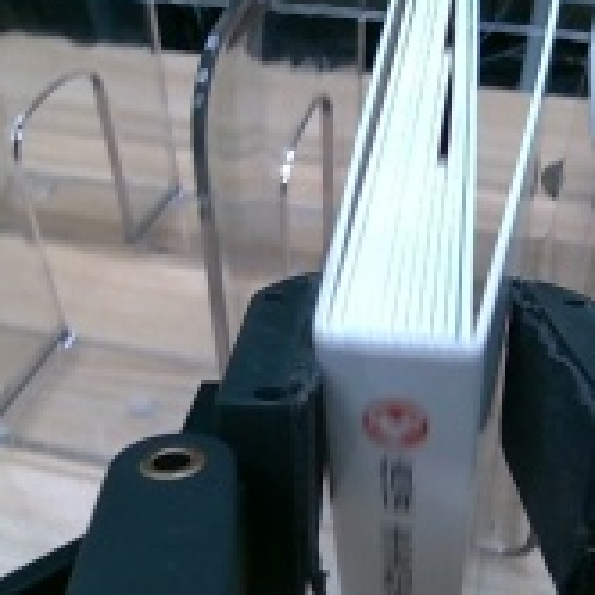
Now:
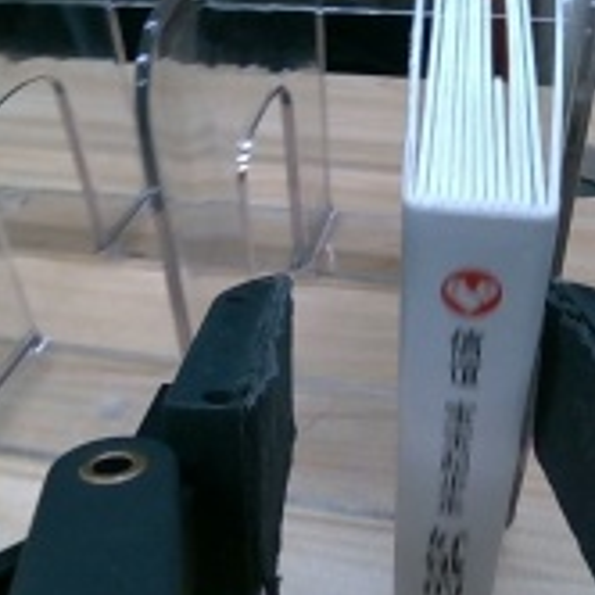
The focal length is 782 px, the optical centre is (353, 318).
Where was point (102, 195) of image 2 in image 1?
[132, 187]
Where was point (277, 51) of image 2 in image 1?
[323, 50]
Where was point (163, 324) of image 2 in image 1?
[190, 322]
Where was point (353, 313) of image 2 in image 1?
hidden
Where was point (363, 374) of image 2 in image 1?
hidden
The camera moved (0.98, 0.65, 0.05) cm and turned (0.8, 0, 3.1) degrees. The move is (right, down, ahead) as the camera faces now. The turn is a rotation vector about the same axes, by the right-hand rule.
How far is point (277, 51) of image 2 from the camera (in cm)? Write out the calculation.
In image 1: (323, 50)
Lens distortion: small
Without the rotation = (323, 50) rotated by (-0.8, 0, -3.1) degrees = (309, 64)
Parallax in x = 309 - 277 = 32 px
Pixels from centre = 309 - 353 = -44 px
Depth = (focal length * move right - pixels from centre * move ahead) / parallax = (782 * 0.98 - (-44) * 0.05) / 32 = (766.36 - (-2.2)) / 32 = 768.56 / 32 = 24.0 cm
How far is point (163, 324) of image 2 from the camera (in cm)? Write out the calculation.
In image 1: (190, 322)
Lens distortion: small
Without the rotation = (190, 322) rotated by (-0.8, 0, -3.1) degrees = (191, 342)
Parallax in x = 191 - 163 = 28 px
Pixels from centre = 191 - 353 = -162 px
Depth = (focal length * move right - pixels from centre * move ahead) / parallax = (782 * 0.98 - (-162) * 0.05) / 28 = (766.36 - (-8.1)) / 28 = 774.46 / 28 = 27.7 cm
